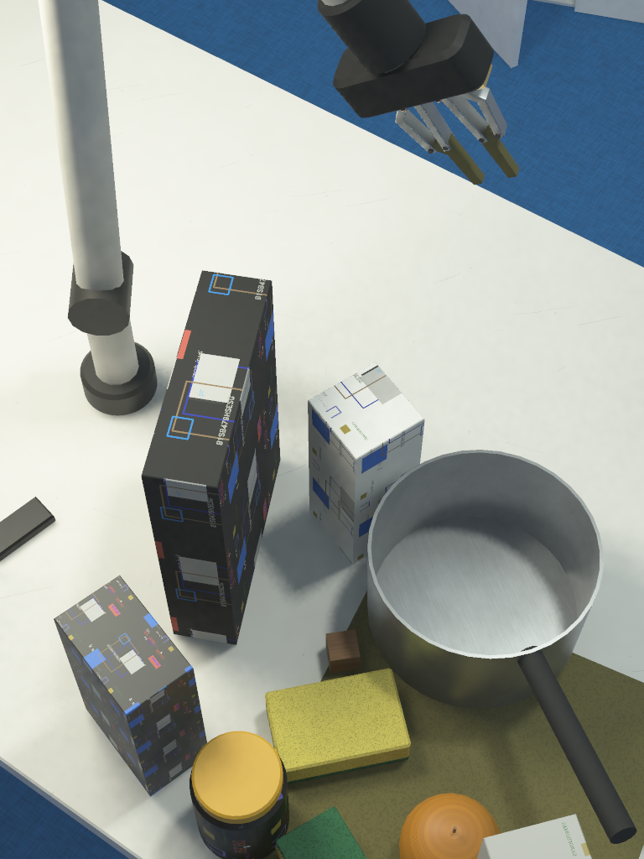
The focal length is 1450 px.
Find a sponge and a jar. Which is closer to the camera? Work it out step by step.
Sponge: pixel (338, 726), depth ≈ 123.1 cm
Jar: pixel (240, 796), depth ≈ 111.7 cm
Comparison: 111.7 < 123.1
Closer to the camera: jar
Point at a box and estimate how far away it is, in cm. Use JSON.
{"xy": [134, 684], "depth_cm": 109.2}
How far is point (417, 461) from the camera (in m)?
1.271
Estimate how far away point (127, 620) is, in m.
1.120
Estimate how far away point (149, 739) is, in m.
1.142
